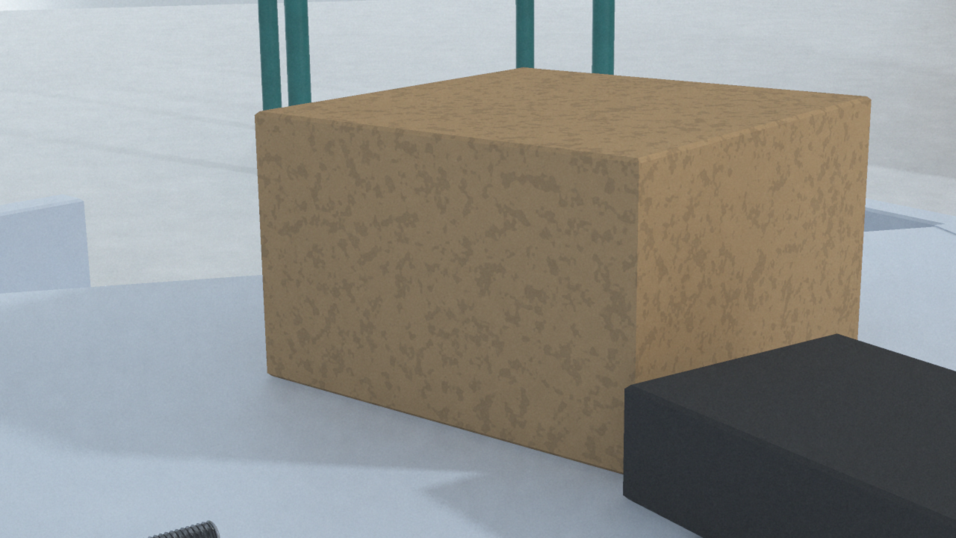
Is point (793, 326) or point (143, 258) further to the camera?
point (143, 258)

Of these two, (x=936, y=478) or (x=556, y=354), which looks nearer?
(x=936, y=478)

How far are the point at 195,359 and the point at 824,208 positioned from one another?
153mm

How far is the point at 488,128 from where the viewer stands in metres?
0.302

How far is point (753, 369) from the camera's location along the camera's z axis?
0.275m

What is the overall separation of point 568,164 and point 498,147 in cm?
1.7

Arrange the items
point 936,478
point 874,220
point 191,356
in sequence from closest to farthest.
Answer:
point 936,478 → point 191,356 → point 874,220

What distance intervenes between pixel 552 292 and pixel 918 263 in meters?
0.193

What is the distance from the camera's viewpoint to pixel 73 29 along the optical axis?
371.8 centimetres

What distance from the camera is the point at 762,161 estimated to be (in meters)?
0.304

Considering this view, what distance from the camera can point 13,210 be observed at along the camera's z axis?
525 millimetres

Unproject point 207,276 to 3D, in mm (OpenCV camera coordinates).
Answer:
(-248, 6, 1343)

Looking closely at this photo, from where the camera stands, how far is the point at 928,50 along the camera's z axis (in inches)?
120.47

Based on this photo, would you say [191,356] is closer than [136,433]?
No

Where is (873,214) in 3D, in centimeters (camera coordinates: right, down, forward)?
(13.8, -1.9, 51.2)

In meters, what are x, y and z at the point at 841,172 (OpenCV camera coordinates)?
(0.083, -0.022, 0.334)

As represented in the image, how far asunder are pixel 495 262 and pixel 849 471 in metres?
0.091

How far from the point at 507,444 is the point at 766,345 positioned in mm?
62

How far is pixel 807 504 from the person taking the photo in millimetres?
233

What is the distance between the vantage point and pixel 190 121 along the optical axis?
223.4cm

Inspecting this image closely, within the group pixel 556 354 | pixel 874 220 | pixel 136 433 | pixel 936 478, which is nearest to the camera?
pixel 936 478

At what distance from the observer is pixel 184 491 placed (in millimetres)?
279

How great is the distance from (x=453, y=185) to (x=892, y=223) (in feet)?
0.842
